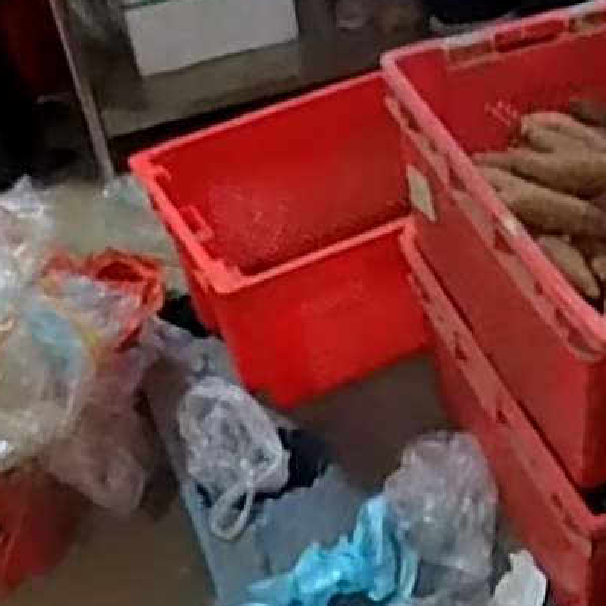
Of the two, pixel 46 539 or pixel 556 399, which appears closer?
pixel 556 399

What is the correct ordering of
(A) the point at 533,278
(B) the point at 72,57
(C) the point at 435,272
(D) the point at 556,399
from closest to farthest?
(A) the point at 533,278
(D) the point at 556,399
(C) the point at 435,272
(B) the point at 72,57

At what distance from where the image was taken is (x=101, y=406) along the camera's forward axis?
1.635m

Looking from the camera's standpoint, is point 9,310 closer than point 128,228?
Yes

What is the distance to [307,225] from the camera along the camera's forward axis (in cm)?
207.2

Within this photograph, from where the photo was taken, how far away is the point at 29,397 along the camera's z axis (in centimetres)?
157.6

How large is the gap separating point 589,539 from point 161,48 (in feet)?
5.786

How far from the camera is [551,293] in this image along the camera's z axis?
107.0cm

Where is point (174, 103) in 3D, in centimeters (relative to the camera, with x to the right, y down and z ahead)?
(-30.8, -48.3, 262.2)

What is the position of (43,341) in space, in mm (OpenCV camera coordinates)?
(-379, 56, 1597)

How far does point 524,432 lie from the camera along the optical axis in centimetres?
130.5

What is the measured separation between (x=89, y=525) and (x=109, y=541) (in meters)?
0.048

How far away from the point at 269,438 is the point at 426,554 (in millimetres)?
366

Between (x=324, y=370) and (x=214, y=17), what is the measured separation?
1.113 m

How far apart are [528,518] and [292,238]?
0.848 m

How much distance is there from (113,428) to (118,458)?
0.244ft

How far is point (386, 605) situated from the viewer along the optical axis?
1458 millimetres

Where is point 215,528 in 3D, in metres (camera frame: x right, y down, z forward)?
(-0.132, 0.343, 1.628)

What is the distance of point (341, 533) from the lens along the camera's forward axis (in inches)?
61.43

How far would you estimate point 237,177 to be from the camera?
1.991m

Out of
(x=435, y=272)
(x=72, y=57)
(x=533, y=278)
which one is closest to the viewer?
(x=533, y=278)

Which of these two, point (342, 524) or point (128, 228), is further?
point (128, 228)

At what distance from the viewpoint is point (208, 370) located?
1.896 meters
